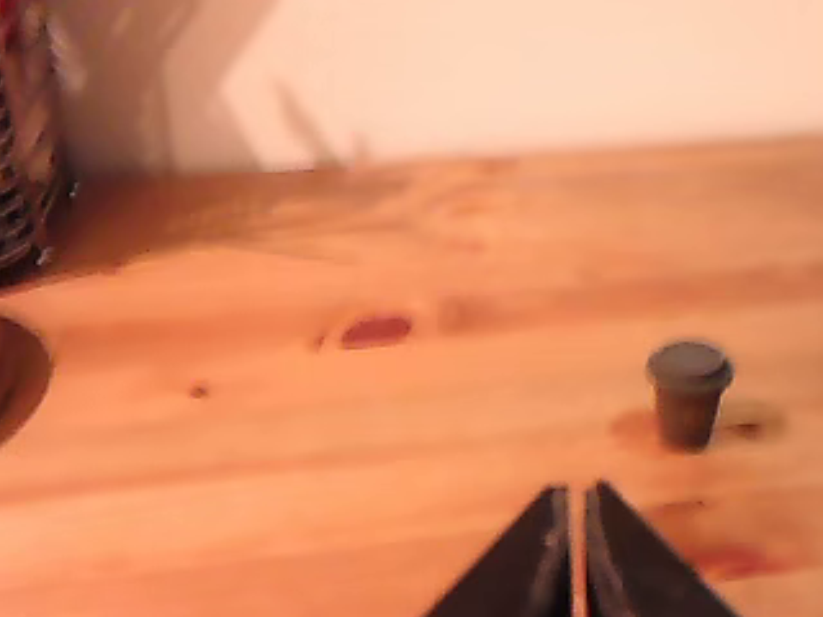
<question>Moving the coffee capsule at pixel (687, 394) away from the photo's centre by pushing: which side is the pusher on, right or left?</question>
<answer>left</answer>
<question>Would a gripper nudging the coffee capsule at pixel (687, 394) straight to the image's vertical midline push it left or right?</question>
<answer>left</answer>
